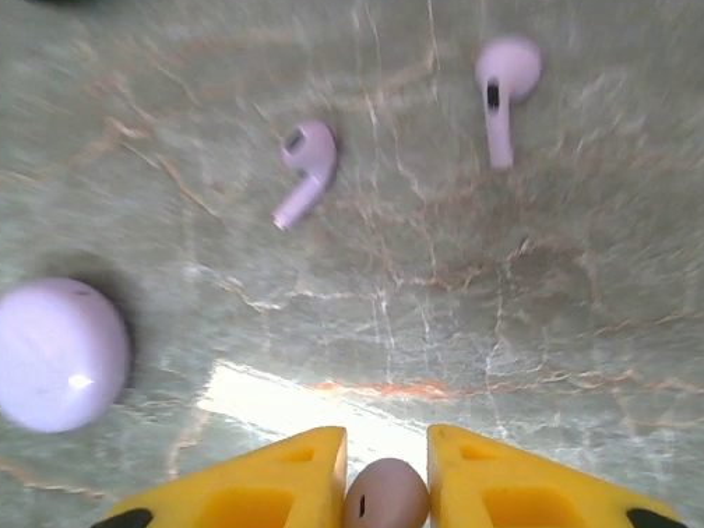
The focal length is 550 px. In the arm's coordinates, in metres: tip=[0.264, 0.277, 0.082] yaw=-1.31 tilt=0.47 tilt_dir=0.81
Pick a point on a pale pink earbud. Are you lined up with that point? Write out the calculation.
Pale pink earbud: at (384, 507)
Spot straight below the gripper: (389, 449)
Gap right in the image ≈ 0.002 m
Gap up in the image ≈ -0.005 m
Image right, in the arm's axes = (cos(yaw), sin(yaw)) = (cos(-1.31), sin(-1.31)) = (0.258, -0.966)
Image up, in the arm's axes = (-sin(yaw), cos(yaw)) = (0.966, 0.258)
Move = gap right * image right + gap up * image up = 0.002 * (0.258, -0.966) + (-0.005) * (0.966, 0.258) = (-0.004, -0.003) m
Target = tip + move = (0.264, 0.277) + (-0.004, -0.003) = (0.260, 0.274) m
Distance to move = sqrt((-0.004)^2 + (-0.003)^2) = 0.005 m
Lined up (within 0.02 m)? 0.005 < 0.02, so yes
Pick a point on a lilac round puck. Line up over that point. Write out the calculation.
Lilac round puck: at (52, 354)
Spot straight below the gripper: (389, 449)
Gap right in the image ≈ -0.118 m
Gap up in the image ≈ -0.003 m
Image right, in the arm's axes = (cos(yaw), sin(yaw)) = (cos(-1.31), sin(-1.31)) = (0.258, -0.966)
Image up, in the arm's axes = (-sin(yaw), cos(yaw)) = (0.966, 0.258)
Move = gap right * image right + gap up * image up = -0.118 * (0.258, -0.966) + (-0.003) * (0.966, 0.258) = (-0.033, 0.113) m
Target = tip + move = (0.264, 0.277) + (-0.033, 0.113) = (0.231, 0.390) m
Distance to move = sqrt((-0.033)^2 + 0.113^2) = 0.118 m
Lined up already (within 0.02 m)? 0.118 >= 0.02, so no
